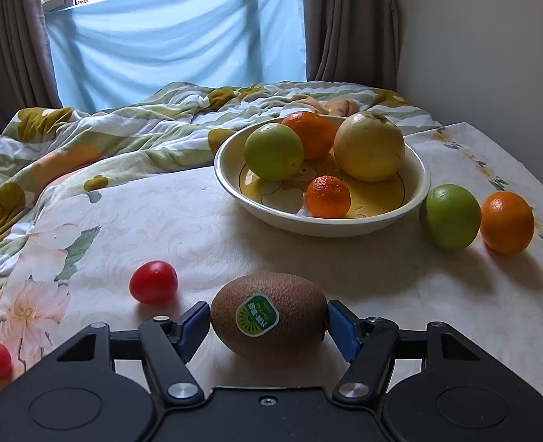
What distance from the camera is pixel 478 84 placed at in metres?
0.741

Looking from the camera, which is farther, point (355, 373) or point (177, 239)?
point (177, 239)

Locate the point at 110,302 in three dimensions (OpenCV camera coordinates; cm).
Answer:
(-11.8, 5.8, 18.3)

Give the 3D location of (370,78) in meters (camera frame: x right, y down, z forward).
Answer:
(0.507, -0.739, 1.299)

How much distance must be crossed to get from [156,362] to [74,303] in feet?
0.544

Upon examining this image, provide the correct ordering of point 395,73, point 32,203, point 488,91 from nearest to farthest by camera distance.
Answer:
point 32,203 < point 488,91 < point 395,73

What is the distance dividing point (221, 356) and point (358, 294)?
0.096 metres

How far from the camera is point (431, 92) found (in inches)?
39.52

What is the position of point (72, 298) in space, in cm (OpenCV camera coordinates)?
(-15.8, 5.8, 18.4)

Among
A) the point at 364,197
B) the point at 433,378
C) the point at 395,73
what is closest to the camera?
the point at 433,378

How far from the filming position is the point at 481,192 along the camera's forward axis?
266 mm

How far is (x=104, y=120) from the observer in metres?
0.725

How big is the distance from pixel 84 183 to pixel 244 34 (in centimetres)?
109.3

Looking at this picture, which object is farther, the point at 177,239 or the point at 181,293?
the point at 177,239

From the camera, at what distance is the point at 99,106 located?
1246 mm

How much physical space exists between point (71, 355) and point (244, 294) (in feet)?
0.259

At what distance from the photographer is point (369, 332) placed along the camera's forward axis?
0.098m

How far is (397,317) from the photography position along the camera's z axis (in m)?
0.166

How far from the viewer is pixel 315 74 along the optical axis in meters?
1.322

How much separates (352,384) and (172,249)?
0.188m

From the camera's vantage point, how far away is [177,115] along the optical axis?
0.916m

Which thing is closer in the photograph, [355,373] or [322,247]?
[355,373]

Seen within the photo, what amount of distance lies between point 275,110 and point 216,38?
707 mm
